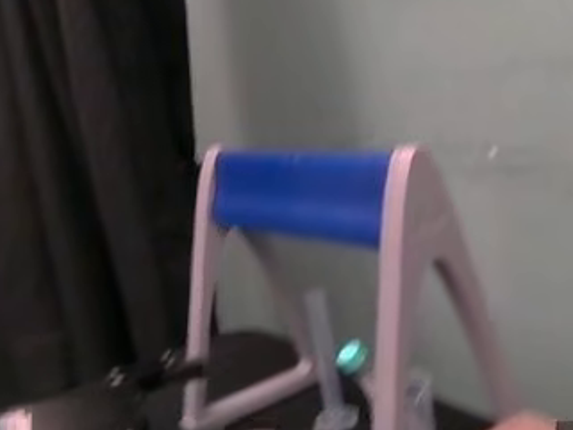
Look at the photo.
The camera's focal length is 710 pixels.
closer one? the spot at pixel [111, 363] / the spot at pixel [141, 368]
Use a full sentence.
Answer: In the depth comparison of the spot at pixel [111, 363] and the spot at pixel [141, 368], the closer one is the spot at pixel [141, 368].
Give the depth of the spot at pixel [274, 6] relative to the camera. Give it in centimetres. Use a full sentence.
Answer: The camera is separated from the spot at pixel [274, 6] by 124.9 centimetres.
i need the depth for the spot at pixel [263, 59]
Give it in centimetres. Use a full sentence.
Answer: Seen from the camera, the spot at pixel [263, 59] lies at a depth of 132.3 centimetres.
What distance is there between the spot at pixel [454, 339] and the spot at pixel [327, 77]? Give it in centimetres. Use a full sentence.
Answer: The distance from the spot at pixel [454, 339] to the spot at pixel [327, 77] is 47.3 centimetres.
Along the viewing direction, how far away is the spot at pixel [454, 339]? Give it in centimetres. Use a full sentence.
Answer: Along the camera's viewing axis, the spot at pixel [454, 339] is 105.4 centimetres out.
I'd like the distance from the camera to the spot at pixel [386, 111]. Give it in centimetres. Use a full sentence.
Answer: The spot at pixel [386, 111] is at a depth of 106.0 centimetres.
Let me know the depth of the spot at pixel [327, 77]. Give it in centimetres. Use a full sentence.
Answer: Measured from the camera, the spot at pixel [327, 77] is 116.6 centimetres away.
